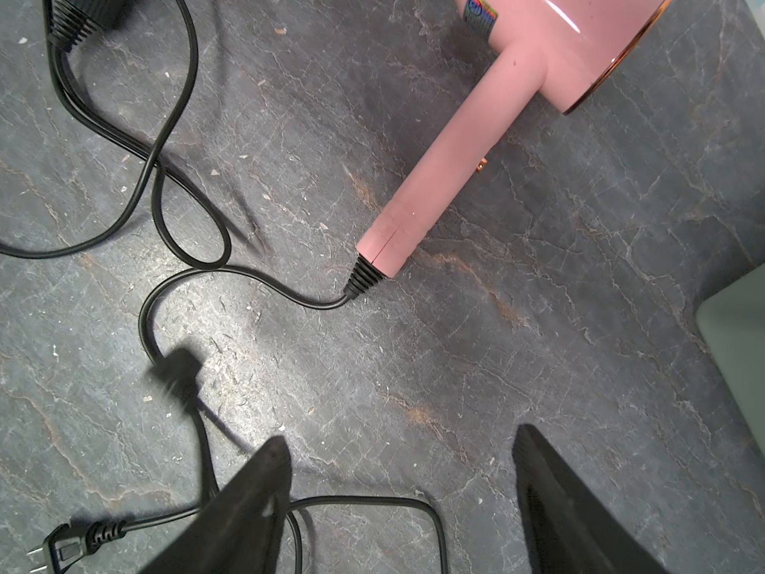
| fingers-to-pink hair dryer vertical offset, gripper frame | 12 cm up. |
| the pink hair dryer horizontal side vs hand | Right. |
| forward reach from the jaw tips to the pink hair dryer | 17 cm. |
